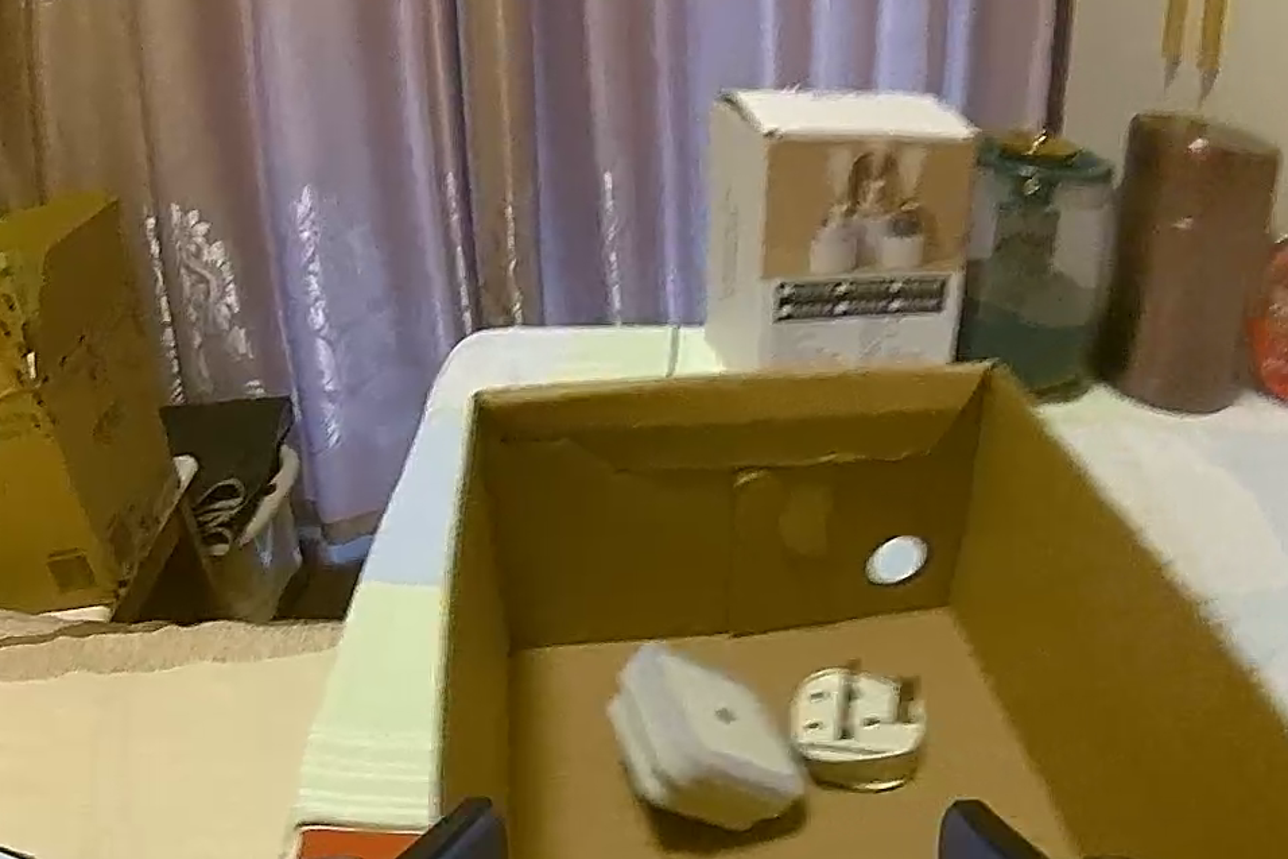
true width of the round white plug: 52mm
which nearer the round white plug or the open cardboard box: the open cardboard box
distance camera to the white square adapter: 337mm
true distance the white square adapter at (706, 742) to the round white plug at (861, 728): 73mm
